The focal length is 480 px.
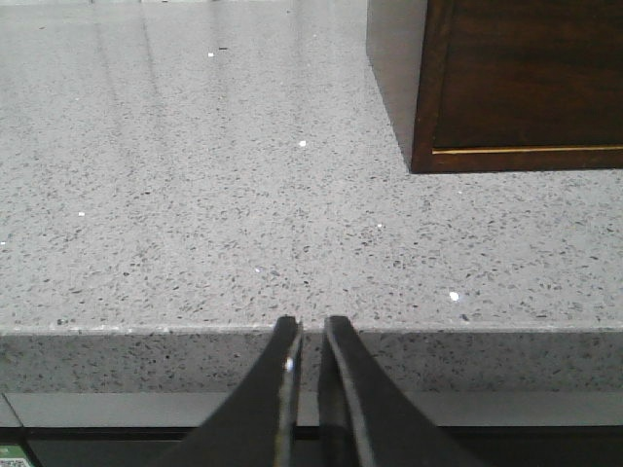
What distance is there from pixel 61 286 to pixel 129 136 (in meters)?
0.15

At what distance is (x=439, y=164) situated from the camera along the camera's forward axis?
0.28 meters

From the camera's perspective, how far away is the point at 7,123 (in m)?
0.37

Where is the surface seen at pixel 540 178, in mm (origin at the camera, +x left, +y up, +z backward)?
(-131, 20, -276)

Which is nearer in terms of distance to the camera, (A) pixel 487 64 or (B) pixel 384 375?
(B) pixel 384 375

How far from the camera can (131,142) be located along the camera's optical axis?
0.34m

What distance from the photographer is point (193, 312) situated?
0.20 metres

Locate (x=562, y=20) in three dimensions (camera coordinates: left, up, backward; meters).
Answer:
(-0.122, 0.094, -0.236)

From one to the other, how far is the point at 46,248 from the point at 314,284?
0.14 meters

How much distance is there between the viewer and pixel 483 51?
24.6 cm

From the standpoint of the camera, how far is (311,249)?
23.4 cm

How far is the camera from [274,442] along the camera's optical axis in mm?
65

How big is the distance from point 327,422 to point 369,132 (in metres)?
0.26

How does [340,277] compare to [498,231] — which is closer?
[340,277]

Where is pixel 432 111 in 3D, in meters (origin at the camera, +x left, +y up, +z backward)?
(-0.067, 0.057, -0.266)

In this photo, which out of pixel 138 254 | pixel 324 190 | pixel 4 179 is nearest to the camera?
pixel 138 254

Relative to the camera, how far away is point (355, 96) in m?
0.39

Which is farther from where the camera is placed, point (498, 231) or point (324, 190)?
point (324, 190)

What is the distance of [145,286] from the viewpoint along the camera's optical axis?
21.7cm

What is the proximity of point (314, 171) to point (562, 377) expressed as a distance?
0.547 ft

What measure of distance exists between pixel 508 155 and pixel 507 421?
0.471 ft

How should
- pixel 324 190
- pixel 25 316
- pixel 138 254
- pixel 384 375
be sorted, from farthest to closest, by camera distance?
pixel 324 190, pixel 138 254, pixel 25 316, pixel 384 375

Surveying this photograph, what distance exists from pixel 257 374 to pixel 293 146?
0.816 feet
